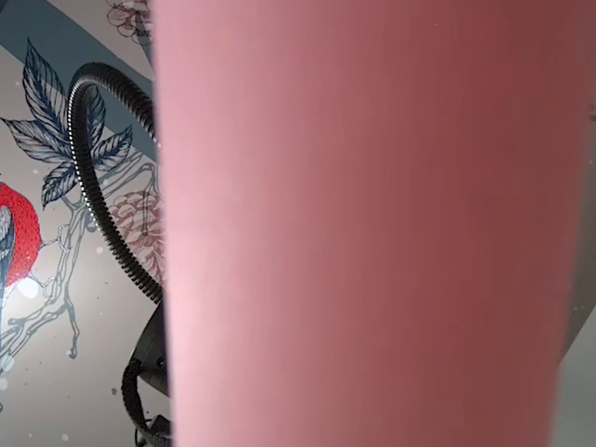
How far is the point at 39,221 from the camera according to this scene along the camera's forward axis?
0.835m

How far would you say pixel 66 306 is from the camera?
2.743ft

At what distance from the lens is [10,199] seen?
0.833m

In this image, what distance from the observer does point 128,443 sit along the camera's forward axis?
83.7 centimetres

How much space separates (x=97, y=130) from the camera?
2.756 feet

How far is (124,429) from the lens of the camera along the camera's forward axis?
83.7 centimetres

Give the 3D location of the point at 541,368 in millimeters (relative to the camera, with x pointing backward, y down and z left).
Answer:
(-58, 15, -27)

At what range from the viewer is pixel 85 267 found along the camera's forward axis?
83.8 cm

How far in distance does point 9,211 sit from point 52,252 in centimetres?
8.2

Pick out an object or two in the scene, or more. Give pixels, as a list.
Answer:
- paper (364, 284)

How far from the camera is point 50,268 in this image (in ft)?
2.741

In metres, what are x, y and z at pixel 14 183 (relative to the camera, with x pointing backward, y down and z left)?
(-0.834, -0.052, 0.411)
